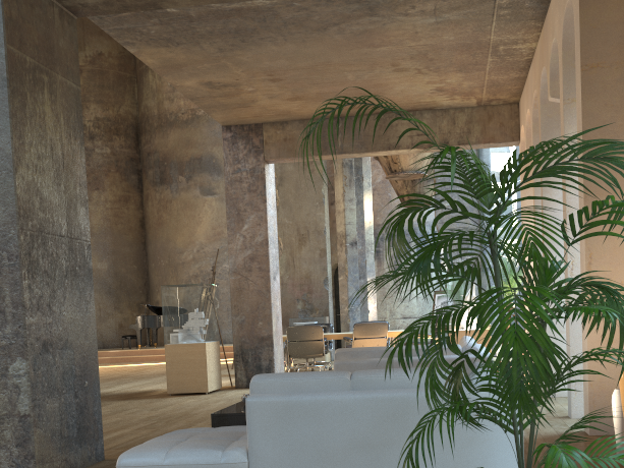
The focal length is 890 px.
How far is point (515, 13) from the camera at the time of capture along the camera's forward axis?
9124mm

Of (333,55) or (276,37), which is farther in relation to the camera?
(333,55)

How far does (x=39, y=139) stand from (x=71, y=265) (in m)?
0.88

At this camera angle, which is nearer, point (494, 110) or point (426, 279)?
point (426, 279)

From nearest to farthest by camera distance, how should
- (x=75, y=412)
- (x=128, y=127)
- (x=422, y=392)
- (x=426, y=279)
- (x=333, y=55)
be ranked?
1. (x=426, y=279)
2. (x=422, y=392)
3. (x=75, y=412)
4. (x=333, y=55)
5. (x=128, y=127)

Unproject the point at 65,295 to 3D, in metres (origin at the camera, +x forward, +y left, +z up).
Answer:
(6.23, 1.71, -0.43)

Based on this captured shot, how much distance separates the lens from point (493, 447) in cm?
417

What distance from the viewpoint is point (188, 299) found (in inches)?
1599

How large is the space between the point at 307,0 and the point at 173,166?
19758 mm

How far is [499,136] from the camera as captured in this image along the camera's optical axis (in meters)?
12.9

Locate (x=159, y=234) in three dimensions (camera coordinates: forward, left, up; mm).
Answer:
(28153, 4726, -44)

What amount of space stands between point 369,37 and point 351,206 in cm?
983

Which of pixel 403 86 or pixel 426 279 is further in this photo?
pixel 403 86

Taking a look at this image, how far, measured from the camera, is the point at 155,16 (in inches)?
345

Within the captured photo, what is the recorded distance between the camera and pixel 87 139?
2854cm

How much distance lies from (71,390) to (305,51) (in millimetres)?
5170

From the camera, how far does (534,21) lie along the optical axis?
9397 mm

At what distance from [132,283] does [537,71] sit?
20661 mm

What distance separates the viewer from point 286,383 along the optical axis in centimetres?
447

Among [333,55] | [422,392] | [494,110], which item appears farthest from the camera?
[494,110]

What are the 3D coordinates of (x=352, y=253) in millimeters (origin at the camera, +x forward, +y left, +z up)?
(19273, -869, -432)

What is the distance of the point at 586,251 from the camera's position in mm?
6802

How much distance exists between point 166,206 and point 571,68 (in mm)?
21013
